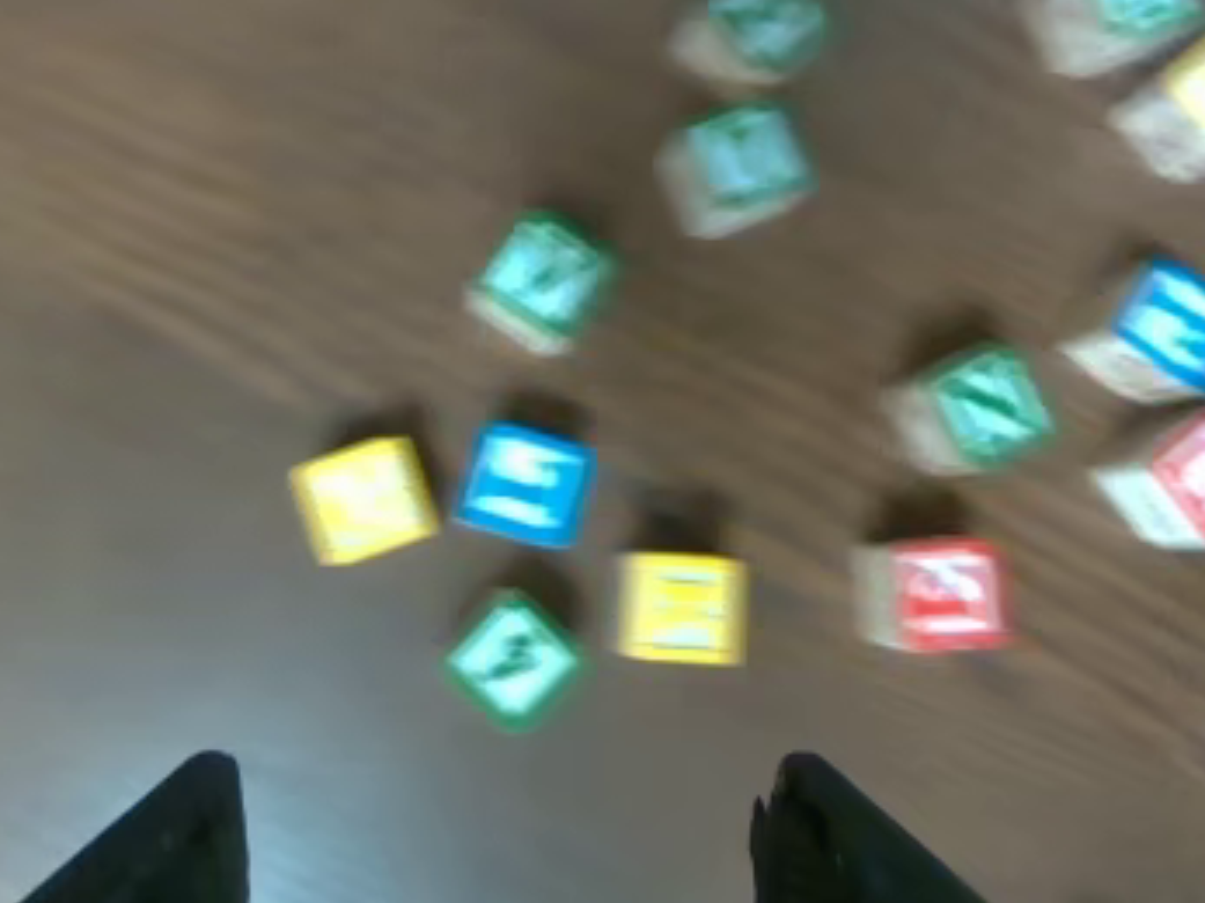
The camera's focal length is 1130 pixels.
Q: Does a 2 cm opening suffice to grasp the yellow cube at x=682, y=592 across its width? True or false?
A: false
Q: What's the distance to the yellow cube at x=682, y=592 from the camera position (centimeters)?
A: 32.6
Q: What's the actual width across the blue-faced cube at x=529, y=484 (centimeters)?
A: 3.4
